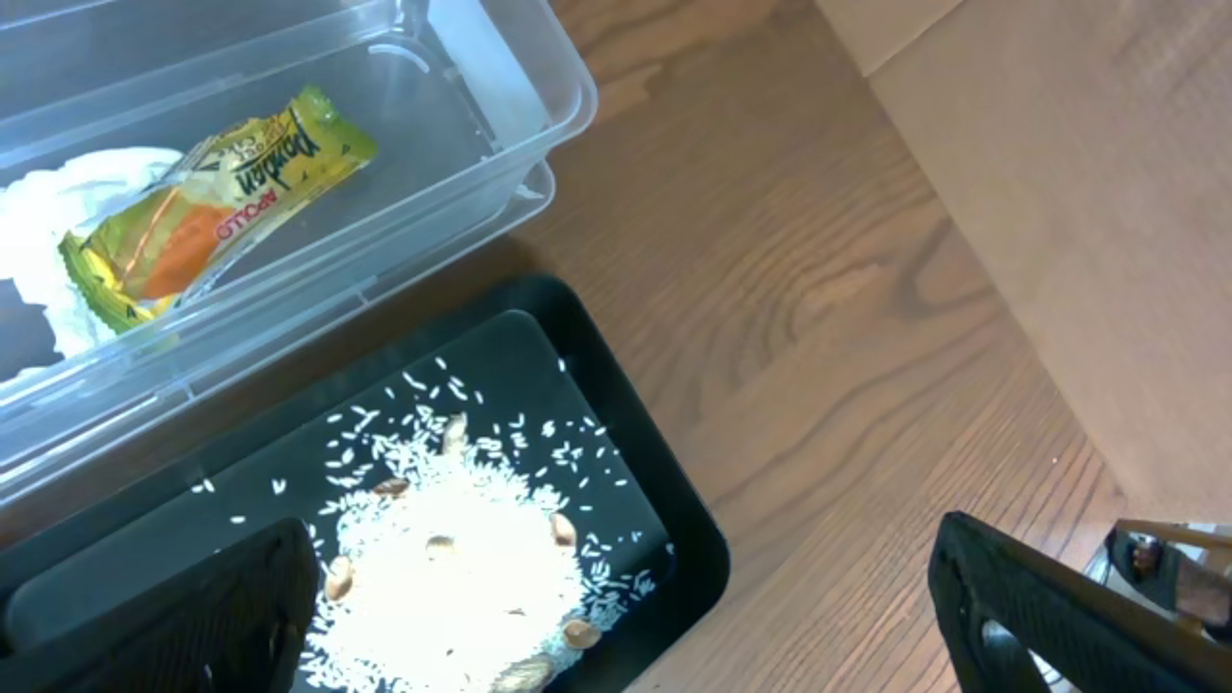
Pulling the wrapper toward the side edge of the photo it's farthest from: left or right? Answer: Right
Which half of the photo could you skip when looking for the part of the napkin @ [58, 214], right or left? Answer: Right
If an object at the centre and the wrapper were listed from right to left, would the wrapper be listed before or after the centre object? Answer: After
